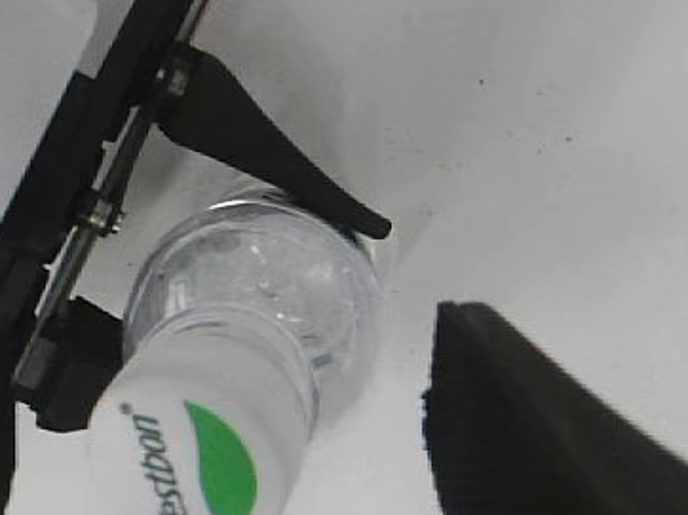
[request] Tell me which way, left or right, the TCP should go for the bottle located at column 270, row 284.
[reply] Easy: right.
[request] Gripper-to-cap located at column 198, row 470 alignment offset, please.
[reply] You'd go 4 millimeters to the left and 22 millimeters down.
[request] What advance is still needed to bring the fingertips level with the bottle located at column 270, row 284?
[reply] I'd say 69 millimeters.
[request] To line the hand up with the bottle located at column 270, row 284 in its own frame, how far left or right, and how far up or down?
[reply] To center the bottle located at column 270, row 284 on the tool axis, the gripper moves 10 millimeters to the right and 27 millimeters down.
